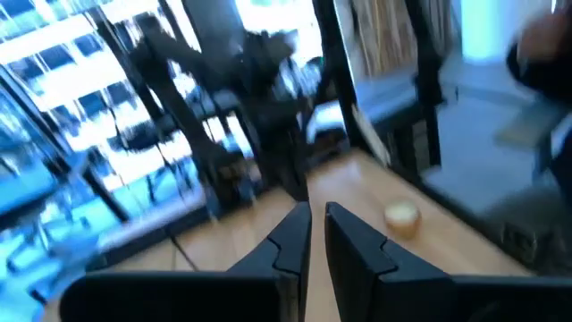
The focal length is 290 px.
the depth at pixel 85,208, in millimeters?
3017 millimeters
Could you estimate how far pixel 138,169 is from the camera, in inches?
124.2 inches
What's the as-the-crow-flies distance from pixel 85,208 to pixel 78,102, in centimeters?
110.1 centimeters
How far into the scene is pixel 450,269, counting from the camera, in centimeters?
42.8 centimeters
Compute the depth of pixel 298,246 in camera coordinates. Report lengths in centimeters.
7.0 centimeters
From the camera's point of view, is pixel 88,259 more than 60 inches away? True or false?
False
